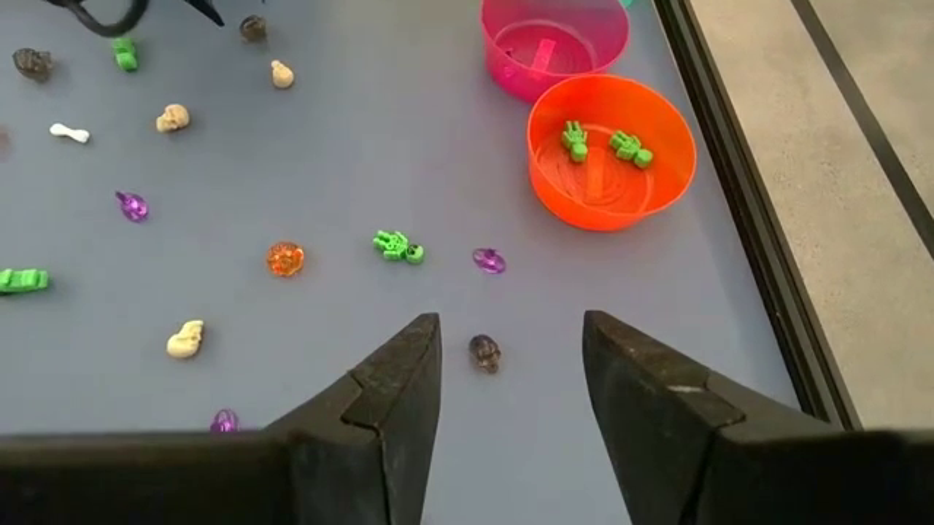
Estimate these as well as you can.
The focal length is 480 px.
As seen in the frame, should the dark trinket at (485, 352) be carried up or down to reach the orange bowl at (610, 150)? Answer: up
Is the orange bowl at (610, 150) positioned on the left of my jaws? Yes or no? Answer: no
